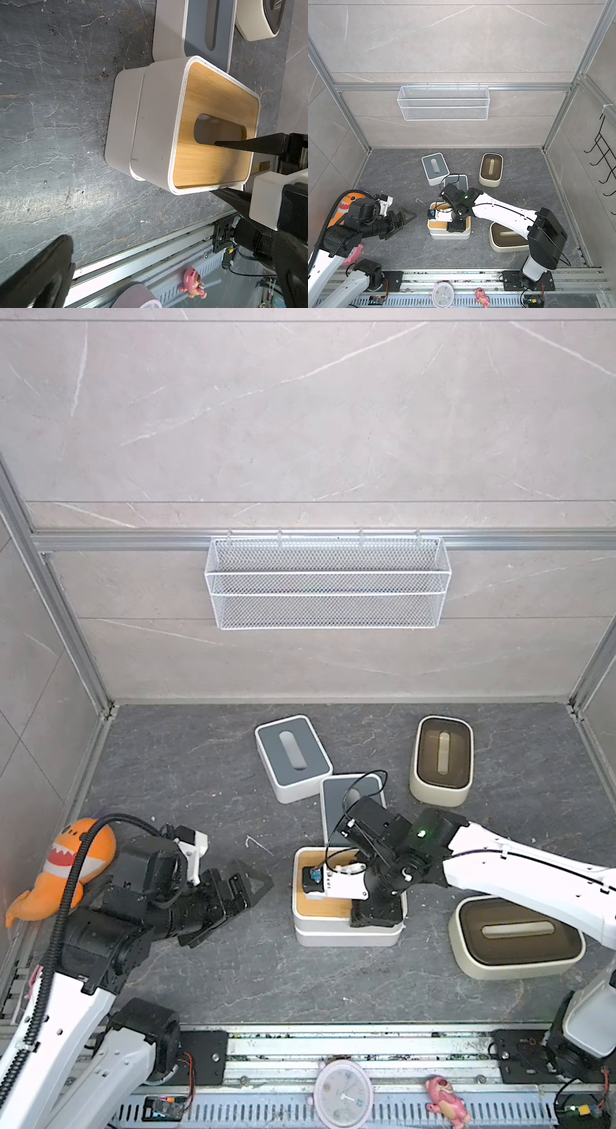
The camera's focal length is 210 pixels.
> Measure how far the bamboo-lidded box near (214, 107) is from the gripper's fingertips.
Options: 15 cm | 10 cm
15 cm
